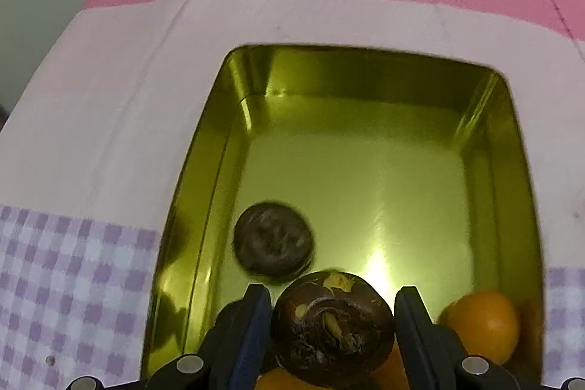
**Is the breadth of the dark brown fruit at (271, 236) smaller than 0.75 inches?**
No

**Of the dark purple-brown fruit at (334, 330) and the dark brown fruit at (271, 236), which lies nearer to the camera?**
The dark purple-brown fruit

**Compute the norm of the vector from the dark purple-brown fruit at (334, 330) to the dark brown fruit at (271, 236). Report lengths in inches. A rough figure will do. Spell it out.**
Three inches

